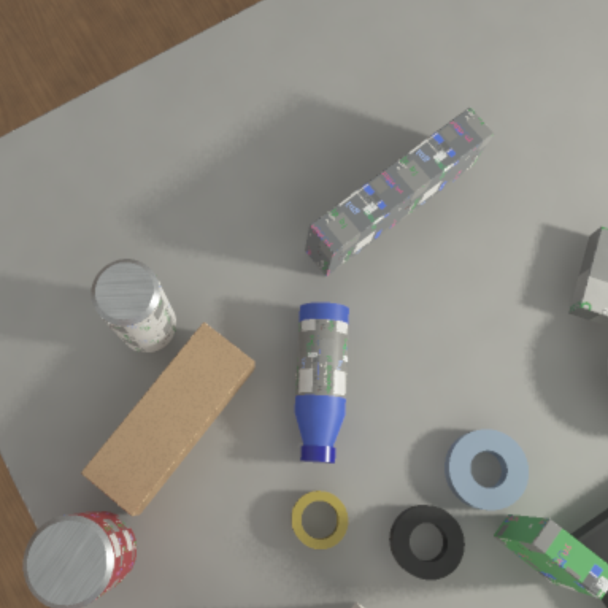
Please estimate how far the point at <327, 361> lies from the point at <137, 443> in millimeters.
175

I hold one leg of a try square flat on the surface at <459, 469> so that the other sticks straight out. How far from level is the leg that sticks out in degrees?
89

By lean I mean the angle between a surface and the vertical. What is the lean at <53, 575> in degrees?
90

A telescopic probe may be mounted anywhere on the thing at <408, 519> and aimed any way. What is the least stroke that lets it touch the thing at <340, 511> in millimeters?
39

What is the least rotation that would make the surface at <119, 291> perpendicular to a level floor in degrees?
90

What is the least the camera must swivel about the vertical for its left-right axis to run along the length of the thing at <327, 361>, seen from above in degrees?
87

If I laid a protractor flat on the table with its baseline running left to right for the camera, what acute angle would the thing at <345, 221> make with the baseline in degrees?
38

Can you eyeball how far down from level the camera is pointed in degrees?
77

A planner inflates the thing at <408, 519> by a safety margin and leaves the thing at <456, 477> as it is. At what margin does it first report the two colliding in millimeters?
17

